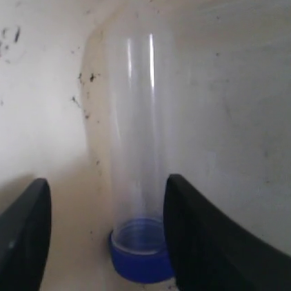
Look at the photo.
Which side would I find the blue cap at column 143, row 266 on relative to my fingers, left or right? right
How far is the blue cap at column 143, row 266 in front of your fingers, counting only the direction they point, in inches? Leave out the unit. 0.3
